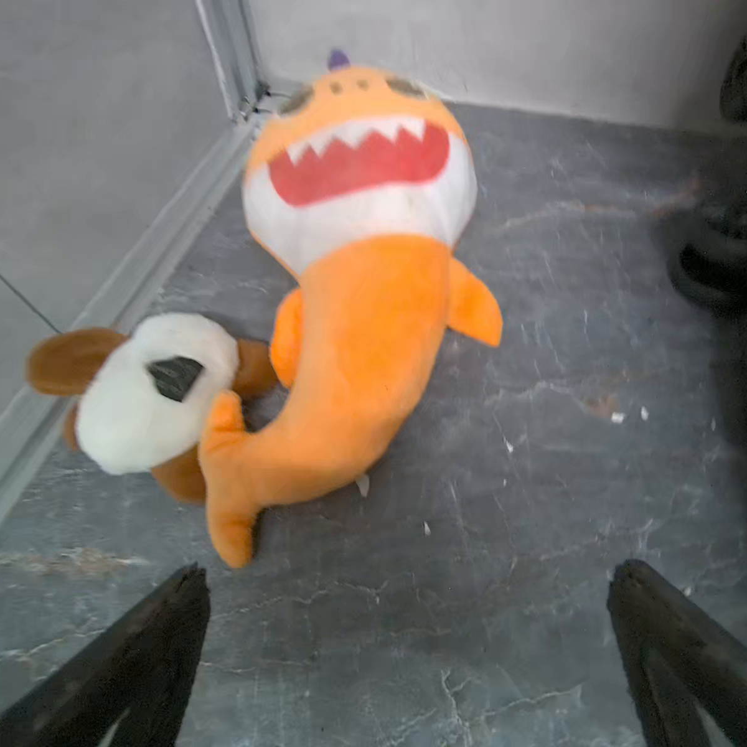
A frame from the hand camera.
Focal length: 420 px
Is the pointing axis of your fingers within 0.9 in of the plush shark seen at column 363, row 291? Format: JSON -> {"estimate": false}
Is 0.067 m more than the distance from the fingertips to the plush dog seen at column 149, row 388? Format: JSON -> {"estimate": false}
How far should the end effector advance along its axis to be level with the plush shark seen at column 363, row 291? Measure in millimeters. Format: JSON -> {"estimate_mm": 97}
